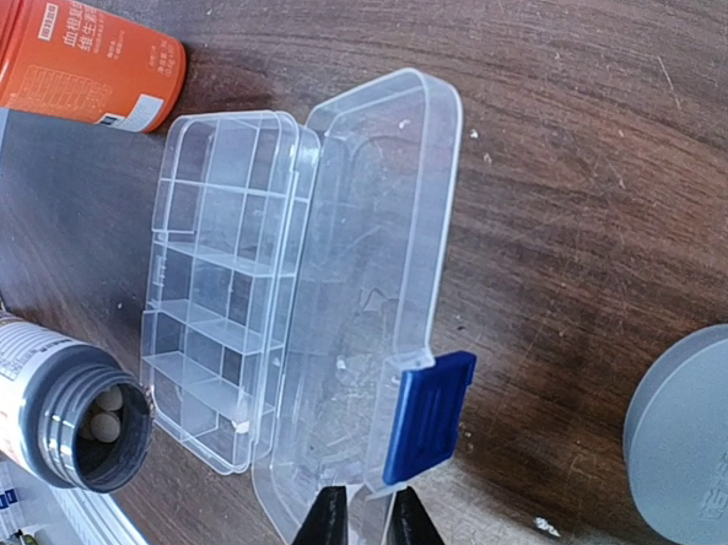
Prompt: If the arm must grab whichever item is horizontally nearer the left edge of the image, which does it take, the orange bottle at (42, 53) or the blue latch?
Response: The orange bottle

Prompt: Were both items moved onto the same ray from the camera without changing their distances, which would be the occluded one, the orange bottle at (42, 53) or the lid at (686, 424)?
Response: The orange bottle

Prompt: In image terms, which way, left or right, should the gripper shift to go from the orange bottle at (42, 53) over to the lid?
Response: Right

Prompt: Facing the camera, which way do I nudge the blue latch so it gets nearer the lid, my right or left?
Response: Left

